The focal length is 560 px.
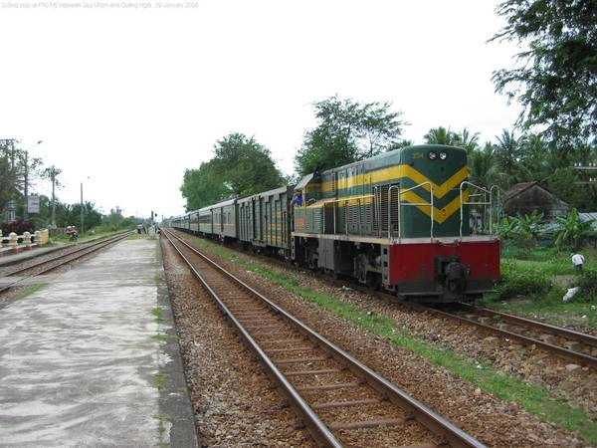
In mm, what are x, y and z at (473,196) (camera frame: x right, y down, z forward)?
(3728, -584, 11906)

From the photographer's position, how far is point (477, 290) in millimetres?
10625

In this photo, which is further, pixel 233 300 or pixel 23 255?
pixel 23 255

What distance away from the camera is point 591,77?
30.0 feet

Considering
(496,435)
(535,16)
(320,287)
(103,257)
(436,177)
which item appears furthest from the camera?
(103,257)

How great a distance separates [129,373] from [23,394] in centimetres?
111

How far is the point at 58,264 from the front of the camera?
23844 mm

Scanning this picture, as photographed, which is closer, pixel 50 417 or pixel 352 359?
pixel 50 417

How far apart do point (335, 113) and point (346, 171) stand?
15383mm

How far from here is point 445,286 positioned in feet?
34.5

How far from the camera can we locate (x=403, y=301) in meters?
11.4

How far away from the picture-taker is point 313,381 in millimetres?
6363

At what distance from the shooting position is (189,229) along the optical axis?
67938 mm

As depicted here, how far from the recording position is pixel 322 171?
54.9 feet

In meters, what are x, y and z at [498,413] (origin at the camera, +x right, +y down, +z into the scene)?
(1.87, 1.76, 5.19)

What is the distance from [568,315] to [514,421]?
18.8 ft

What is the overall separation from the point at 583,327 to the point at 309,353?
182 inches

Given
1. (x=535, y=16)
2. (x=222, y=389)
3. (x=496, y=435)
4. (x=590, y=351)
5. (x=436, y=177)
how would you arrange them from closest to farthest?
(x=496, y=435)
(x=222, y=389)
(x=590, y=351)
(x=535, y=16)
(x=436, y=177)

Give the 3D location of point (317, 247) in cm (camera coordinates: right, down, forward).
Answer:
(56, 68, 1620)

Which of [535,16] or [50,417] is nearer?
[50,417]

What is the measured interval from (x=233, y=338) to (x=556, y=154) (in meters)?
6.79

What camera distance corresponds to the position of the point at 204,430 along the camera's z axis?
4801 mm

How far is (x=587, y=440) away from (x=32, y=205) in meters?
45.5
